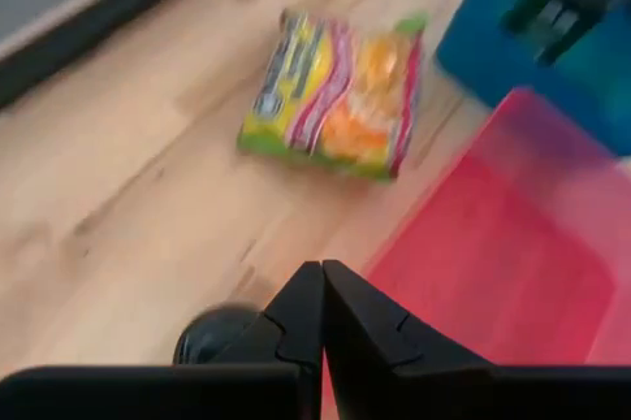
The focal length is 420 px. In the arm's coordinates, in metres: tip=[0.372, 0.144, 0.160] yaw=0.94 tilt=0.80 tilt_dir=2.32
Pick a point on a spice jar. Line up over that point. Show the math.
Spice jar: pixel (216, 337)
Where the gripper would land: (253, 352)
Gap right in the image ≈ -0.025 m
Gap up in the image ≈ -0.006 m, after correcting for the viewing angle (in raw pixels, the point is above the landing spot)
Image right, in the arm's axes = (cos(yaw), sin(yaw)) = (cos(0.94), sin(0.94)) = (0.590, 0.808)
Image up, in the arm's axes = (-sin(yaw), cos(yaw)) = (-0.808, 0.590)
Move = gap right × image right + gap up × image up = -0.025 × (0.590, 0.808) + (-0.006) × (-0.808, 0.590) = (-0.010, -0.024) m
Target = tip + move = (0.372, 0.144) + (-0.010, -0.024) = (0.362, 0.120) m
Distance to move = √((-0.010)² + (-0.024)²) = 0.026 m
Lined up already (within 0.02 m)? 0.026 ≥ 0.02, so no
